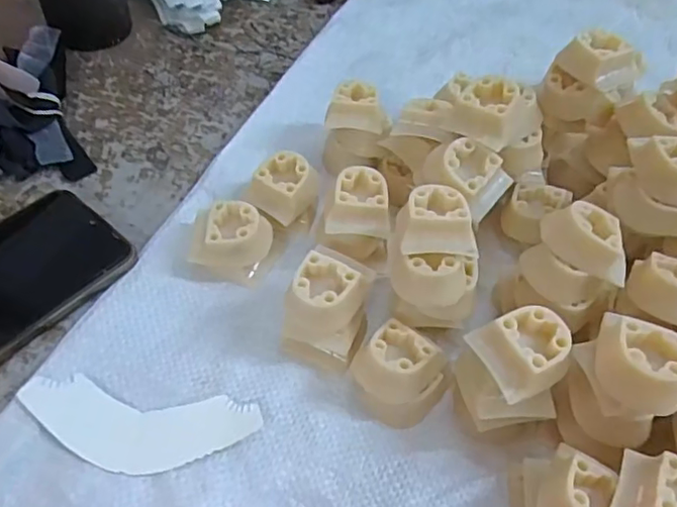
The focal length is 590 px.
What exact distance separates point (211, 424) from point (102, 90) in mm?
283

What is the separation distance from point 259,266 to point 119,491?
141 millimetres

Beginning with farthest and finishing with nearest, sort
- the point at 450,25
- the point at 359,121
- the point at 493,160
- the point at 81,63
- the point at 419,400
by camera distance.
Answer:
the point at 450,25 > the point at 81,63 > the point at 359,121 > the point at 493,160 > the point at 419,400

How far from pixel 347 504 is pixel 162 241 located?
0.608ft

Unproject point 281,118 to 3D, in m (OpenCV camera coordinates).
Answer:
(-0.042, -0.099, 0.431)

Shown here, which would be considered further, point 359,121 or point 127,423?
point 359,121

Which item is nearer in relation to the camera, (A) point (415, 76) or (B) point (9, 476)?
(B) point (9, 476)

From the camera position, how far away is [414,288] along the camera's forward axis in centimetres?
29.3

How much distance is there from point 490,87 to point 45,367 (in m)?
0.29

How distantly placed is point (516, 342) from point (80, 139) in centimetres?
32.0

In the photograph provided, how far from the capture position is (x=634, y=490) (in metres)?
0.24

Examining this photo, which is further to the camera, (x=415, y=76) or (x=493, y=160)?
(x=415, y=76)

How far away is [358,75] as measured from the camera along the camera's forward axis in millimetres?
468

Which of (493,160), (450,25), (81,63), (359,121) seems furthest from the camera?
(450,25)

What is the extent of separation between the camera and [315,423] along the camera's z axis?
0.30 m

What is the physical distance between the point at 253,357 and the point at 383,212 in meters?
0.11

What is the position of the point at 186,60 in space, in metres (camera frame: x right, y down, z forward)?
(-0.122, -0.156, 0.474)

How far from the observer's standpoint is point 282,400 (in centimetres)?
30.6

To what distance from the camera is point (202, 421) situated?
0.29 metres

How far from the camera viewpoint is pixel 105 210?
1.227 ft

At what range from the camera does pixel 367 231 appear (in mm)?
337

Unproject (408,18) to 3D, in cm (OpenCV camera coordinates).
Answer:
(6.2, -20.7, 51.8)

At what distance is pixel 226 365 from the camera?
0.32 metres
